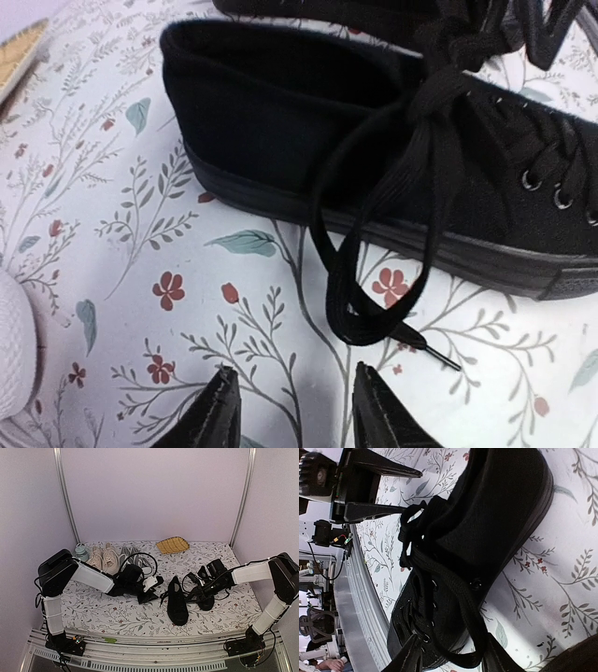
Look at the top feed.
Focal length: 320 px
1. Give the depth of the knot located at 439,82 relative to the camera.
It's roughly 3.1 in from the lens.
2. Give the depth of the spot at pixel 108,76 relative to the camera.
It's roughly 8.2 in from the lens.
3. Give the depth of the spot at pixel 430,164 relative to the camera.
It's roughly 3.3 in from the lens.
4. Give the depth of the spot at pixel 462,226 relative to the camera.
It's roughly 3.9 in from the lens.
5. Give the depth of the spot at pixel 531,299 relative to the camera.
It's roughly 4.5 in from the lens.
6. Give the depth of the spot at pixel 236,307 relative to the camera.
It's roughly 5.0 in from the lens.
